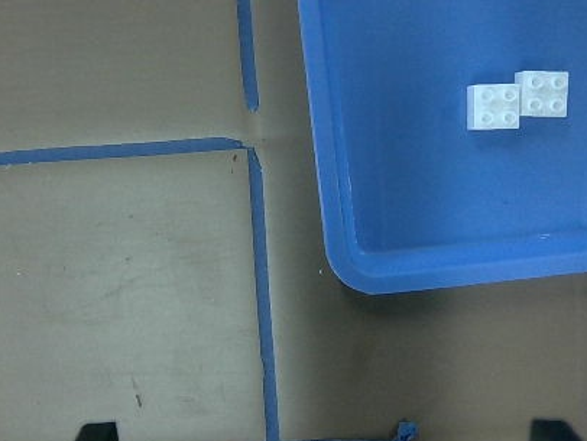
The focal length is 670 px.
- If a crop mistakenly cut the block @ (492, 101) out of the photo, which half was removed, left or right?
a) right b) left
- a) right
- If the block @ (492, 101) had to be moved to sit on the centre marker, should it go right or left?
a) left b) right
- a) left
